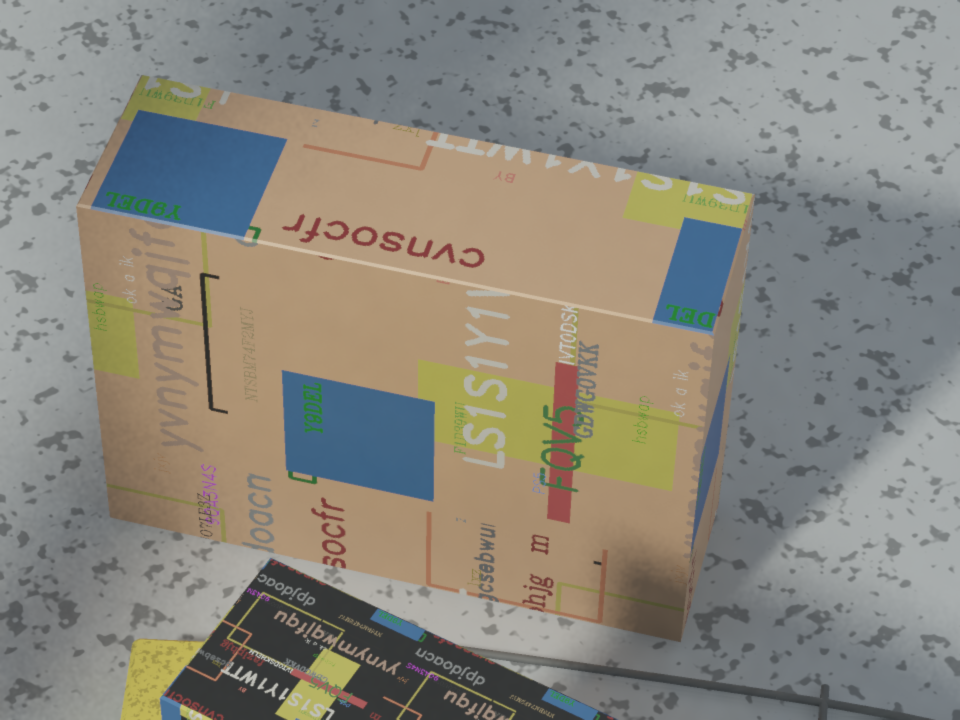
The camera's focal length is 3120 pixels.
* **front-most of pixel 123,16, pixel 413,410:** Pixel 413,410.
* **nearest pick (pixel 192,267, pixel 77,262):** Pixel 192,267.
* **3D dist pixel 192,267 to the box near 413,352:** 8.0 centimetres.
